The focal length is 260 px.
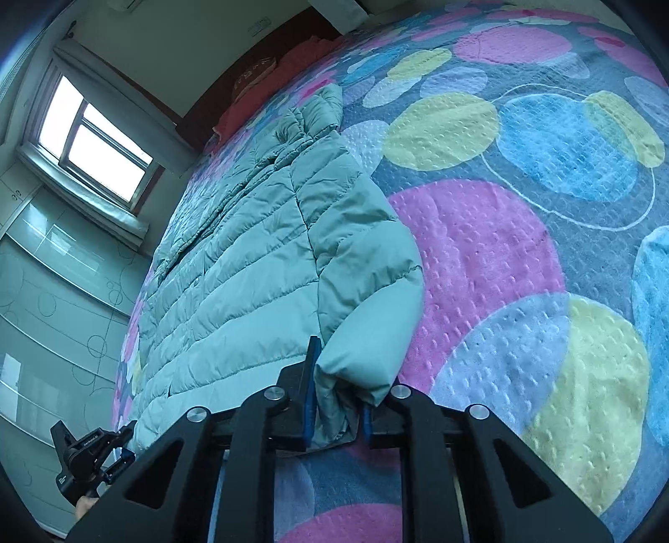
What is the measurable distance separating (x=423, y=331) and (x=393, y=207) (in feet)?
0.285

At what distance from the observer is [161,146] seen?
132.3cm

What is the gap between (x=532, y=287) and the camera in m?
0.088

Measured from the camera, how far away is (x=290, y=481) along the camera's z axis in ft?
0.318

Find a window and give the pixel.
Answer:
(96, 138)

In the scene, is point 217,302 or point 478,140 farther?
point 217,302

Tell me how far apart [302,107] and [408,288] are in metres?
0.356

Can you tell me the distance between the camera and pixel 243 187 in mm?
307

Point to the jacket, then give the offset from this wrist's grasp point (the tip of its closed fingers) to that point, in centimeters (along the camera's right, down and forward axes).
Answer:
(374, 284), offset (1.6, -3.5, -0.9)

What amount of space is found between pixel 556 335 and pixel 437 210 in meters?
0.094

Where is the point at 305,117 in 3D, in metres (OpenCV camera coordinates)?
(-0.047, -0.228, 0.304)

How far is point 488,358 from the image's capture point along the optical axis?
0.088 m

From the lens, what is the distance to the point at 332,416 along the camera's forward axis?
8.8 centimetres

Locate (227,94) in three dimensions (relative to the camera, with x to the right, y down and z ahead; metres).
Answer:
(-0.783, -1.312, 1.327)

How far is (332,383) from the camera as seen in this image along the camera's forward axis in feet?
0.274

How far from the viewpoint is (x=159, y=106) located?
4.125 ft

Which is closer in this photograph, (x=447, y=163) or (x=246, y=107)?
(x=447, y=163)

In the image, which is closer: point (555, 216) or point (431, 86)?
point (555, 216)
